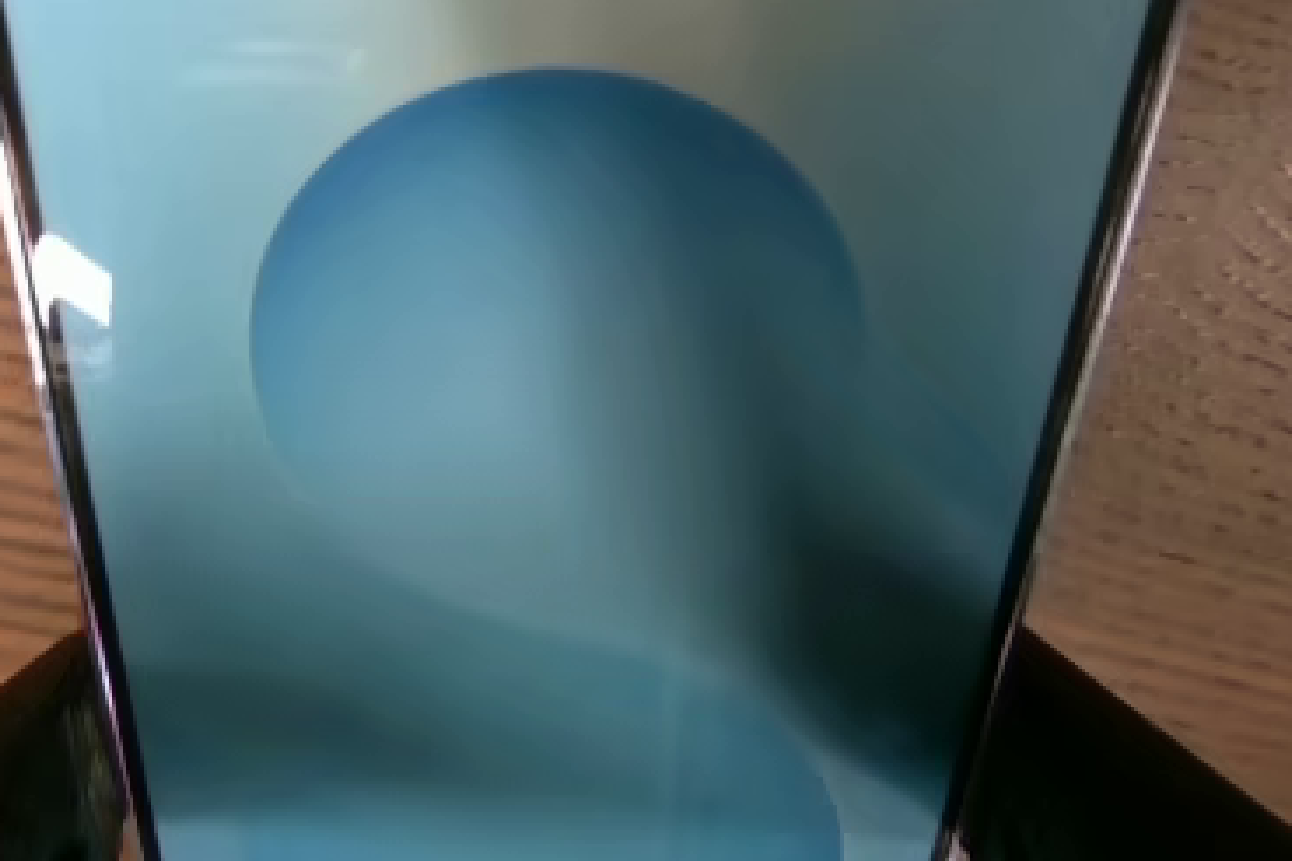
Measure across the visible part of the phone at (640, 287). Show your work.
True span ≈ 7.1 cm
Opposite edges: (19, 287), (1108, 287)
Apparent span = 1108 - 19 = 1089 px
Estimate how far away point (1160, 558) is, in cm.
10.6
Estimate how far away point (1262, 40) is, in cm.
8.5
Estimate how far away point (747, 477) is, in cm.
7.8
